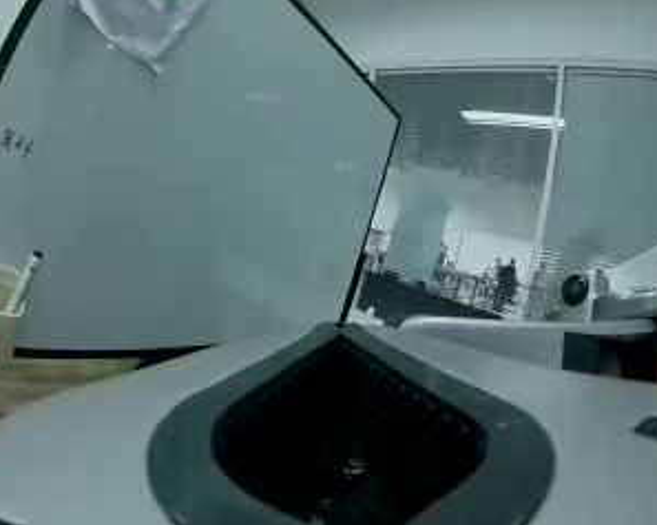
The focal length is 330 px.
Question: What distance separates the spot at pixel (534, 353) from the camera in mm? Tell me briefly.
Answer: The estimated depth of the spot at pixel (534, 353) from the camera is 113 millimetres.

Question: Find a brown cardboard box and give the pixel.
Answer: This photo doesn't show any brown cardboard box.

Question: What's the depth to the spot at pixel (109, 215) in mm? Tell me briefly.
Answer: In this image, the depth of the spot at pixel (109, 215) is roughly 531 millimetres.

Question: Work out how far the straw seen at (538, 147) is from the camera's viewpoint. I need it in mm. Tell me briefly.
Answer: I don't see the straw anywhere in the frame.

